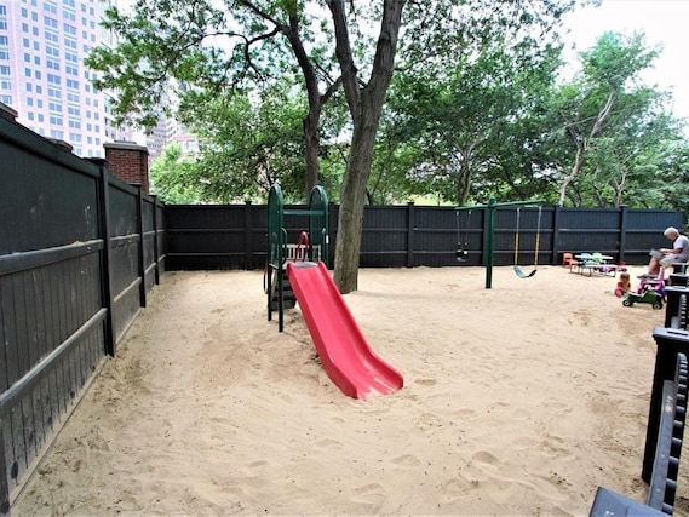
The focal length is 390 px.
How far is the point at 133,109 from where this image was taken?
36.5 feet

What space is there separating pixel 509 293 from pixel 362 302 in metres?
3.06

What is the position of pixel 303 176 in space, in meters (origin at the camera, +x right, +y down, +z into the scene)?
(-1.79, -3.59, 17.13)

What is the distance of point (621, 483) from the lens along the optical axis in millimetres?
2100

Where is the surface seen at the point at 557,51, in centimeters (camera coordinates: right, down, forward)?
(594, -576, 1072)

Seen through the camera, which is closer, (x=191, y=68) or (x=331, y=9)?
(x=331, y=9)

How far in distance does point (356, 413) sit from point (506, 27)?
978 cm

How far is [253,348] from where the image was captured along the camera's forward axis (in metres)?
4.20

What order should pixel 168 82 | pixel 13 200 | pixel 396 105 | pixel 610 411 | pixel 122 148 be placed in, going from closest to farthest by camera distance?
pixel 13 200, pixel 610 411, pixel 122 148, pixel 168 82, pixel 396 105

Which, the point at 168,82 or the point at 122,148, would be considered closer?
the point at 122,148

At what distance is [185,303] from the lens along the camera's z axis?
636 cm

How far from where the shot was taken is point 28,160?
7.31ft

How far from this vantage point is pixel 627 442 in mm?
2498

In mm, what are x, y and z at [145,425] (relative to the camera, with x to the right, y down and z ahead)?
(-1363, 1149, 2725)

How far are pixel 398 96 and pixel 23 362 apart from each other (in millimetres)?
15104

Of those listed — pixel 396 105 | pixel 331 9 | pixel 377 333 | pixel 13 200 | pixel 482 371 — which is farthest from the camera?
pixel 396 105

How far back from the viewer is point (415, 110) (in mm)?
14706

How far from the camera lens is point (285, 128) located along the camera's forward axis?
16017 mm

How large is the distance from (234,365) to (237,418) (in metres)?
1.01

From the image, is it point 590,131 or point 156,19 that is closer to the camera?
point 156,19

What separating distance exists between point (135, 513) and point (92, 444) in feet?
2.58

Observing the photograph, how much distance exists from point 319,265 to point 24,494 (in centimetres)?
343

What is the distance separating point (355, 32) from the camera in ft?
39.5
